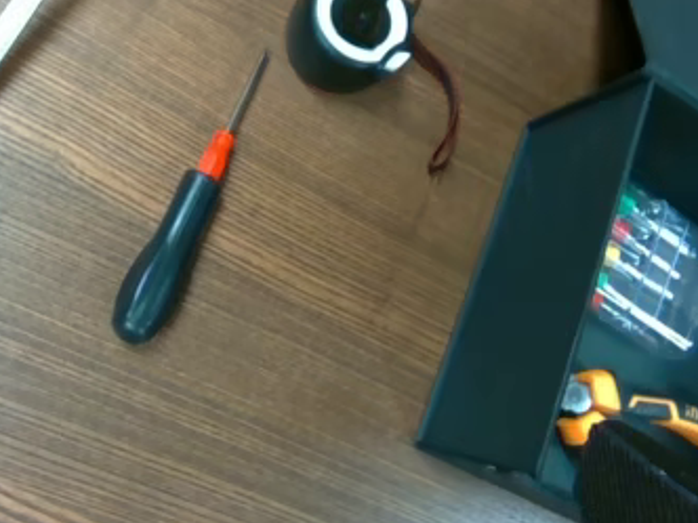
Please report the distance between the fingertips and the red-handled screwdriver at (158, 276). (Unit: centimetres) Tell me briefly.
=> Distance from the claw tips to the red-handled screwdriver at (158, 276) is estimated at 19.0 cm.
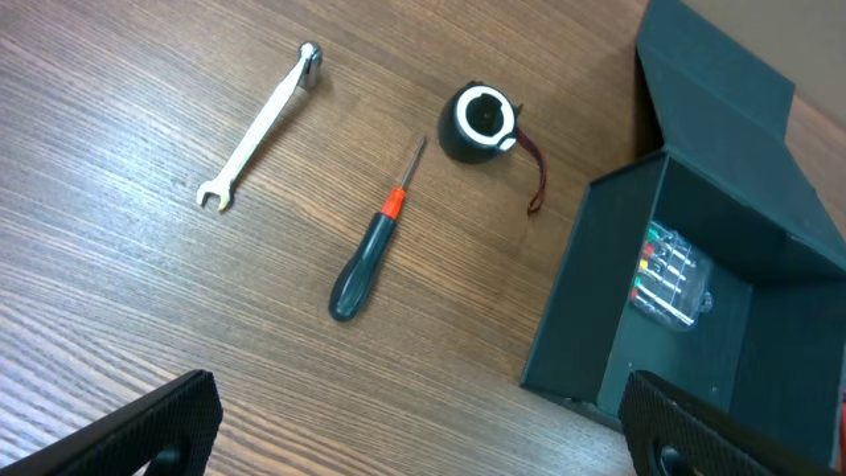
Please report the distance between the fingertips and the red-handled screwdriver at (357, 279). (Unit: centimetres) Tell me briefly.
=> Distance from the claw tips to the red-handled screwdriver at (357, 279) is estimated at 19.0 cm.
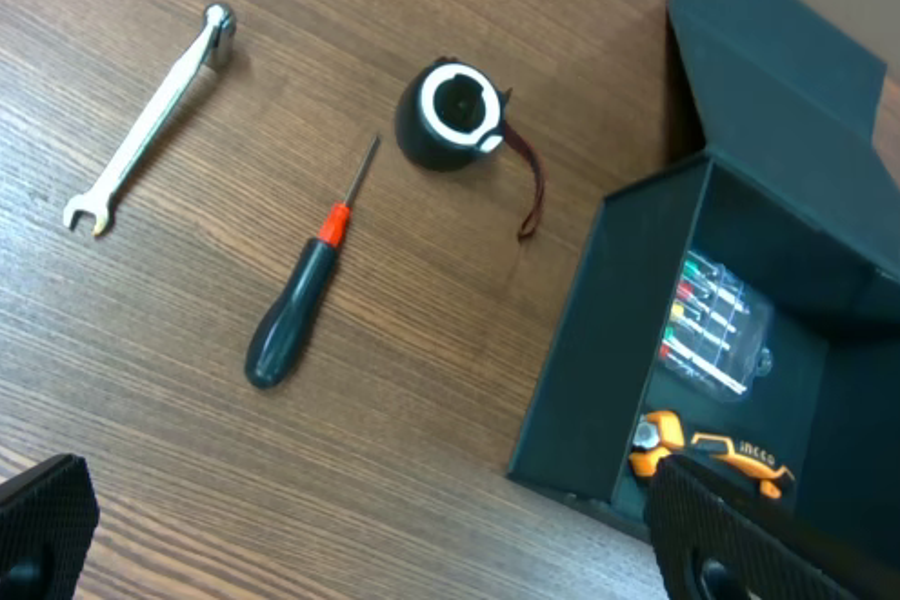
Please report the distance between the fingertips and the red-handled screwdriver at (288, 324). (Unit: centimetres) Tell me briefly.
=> Distance from the claw tips to the red-handled screwdriver at (288, 324) is estimated at 19.0 cm.
